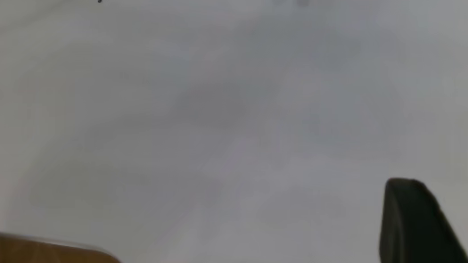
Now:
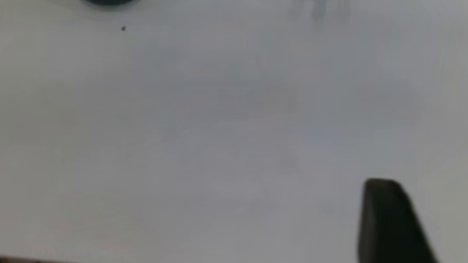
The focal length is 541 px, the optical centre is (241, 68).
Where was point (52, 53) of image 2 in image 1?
[22, 20]
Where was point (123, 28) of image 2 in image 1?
[99, 0]
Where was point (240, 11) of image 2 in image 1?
out of view
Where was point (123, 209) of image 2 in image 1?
[85, 186]
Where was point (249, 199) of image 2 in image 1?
[218, 183]
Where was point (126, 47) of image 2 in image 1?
[101, 20]
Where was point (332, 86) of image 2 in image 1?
[311, 73]
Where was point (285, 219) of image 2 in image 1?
[255, 206]
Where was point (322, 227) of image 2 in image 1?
[292, 216]
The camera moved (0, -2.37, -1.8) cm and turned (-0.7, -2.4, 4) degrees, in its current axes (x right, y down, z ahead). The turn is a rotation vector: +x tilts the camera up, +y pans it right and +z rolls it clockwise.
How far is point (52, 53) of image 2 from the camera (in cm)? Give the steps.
Same point in image 1: (22, 20)
Lens distortion: small
Without the rotation = (22, 20) rotated by (0.7, 2.4, -4) degrees = (45, 29)
Disparity in y = 29 - 53 = -24 px
Pixels from centre = 29 - 68 = -39 px
Depth = (focal length * move down - pixels from centre * move ahead) / disparity = (541 * (-2.37) - (-39) * (-1.8)) / (-24) = (-1282.17 - 70.2) / (-24) = -1352.37 / (-24) = 56.3 cm
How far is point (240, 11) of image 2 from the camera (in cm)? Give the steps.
Same point in image 1: out of view, so can't triangulate
Depth by eye: about 58.0 cm
